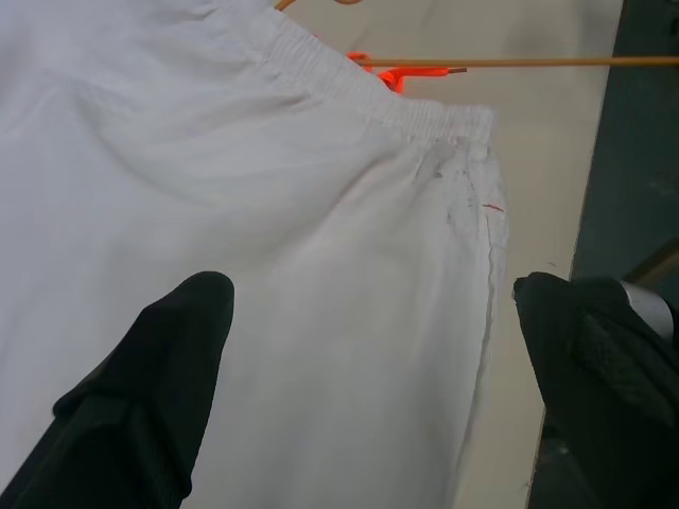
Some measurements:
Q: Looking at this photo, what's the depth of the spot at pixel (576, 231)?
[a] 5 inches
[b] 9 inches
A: [b]
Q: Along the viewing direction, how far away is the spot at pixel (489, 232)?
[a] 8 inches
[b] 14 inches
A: [a]
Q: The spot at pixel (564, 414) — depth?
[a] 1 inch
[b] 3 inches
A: [b]
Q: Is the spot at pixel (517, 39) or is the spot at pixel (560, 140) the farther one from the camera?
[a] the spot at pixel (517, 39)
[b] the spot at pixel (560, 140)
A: [a]
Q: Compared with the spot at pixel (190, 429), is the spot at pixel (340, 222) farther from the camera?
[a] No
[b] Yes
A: [b]
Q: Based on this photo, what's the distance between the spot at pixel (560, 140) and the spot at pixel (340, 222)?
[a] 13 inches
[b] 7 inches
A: [b]
